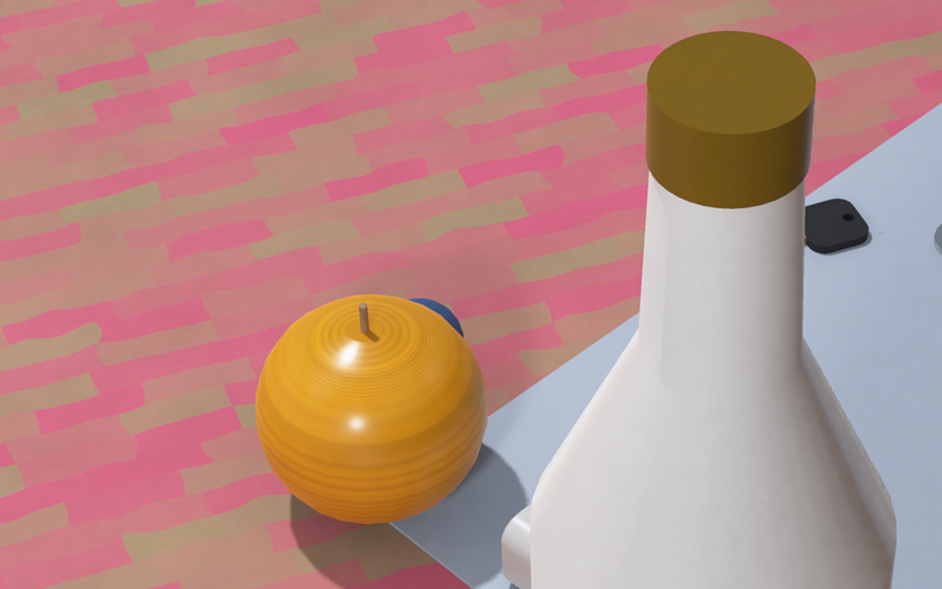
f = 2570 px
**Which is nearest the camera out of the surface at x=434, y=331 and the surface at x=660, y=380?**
The surface at x=660, y=380

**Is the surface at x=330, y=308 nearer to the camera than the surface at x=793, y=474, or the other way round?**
The surface at x=793, y=474

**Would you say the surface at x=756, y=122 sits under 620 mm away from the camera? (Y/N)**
Y

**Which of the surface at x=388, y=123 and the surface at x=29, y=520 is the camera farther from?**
The surface at x=388, y=123

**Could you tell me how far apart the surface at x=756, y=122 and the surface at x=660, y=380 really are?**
Around 66 mm

